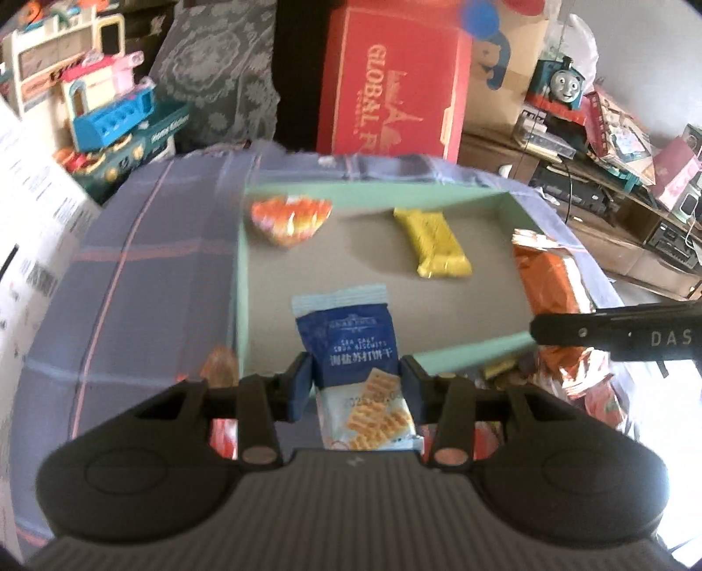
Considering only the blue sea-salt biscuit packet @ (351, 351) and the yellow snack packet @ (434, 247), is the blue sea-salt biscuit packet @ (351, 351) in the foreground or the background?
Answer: the foreground
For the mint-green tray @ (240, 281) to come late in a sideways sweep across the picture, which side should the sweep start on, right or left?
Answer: right
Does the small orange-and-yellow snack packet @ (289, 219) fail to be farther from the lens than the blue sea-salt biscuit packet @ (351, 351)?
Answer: no
